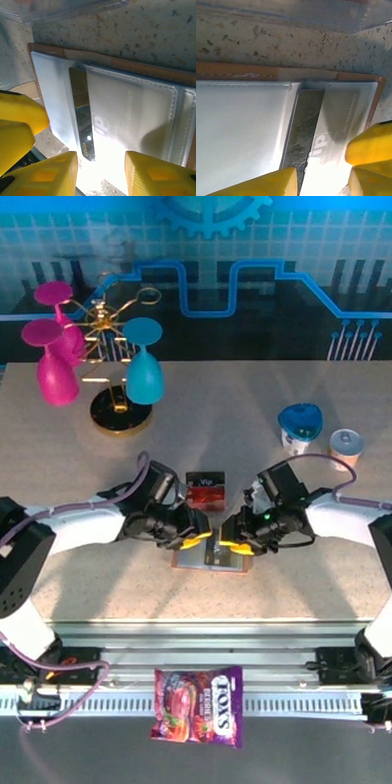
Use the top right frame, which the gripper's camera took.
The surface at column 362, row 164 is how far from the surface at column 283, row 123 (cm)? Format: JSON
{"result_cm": 5}
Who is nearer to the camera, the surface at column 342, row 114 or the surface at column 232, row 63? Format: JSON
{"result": "surface at column 232, row 63"}
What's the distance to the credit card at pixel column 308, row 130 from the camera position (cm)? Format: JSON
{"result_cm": 13}
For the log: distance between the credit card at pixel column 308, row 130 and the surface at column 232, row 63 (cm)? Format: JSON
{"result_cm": 6}
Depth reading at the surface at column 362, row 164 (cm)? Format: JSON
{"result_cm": 11}
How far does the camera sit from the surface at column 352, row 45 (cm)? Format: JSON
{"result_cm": 13}
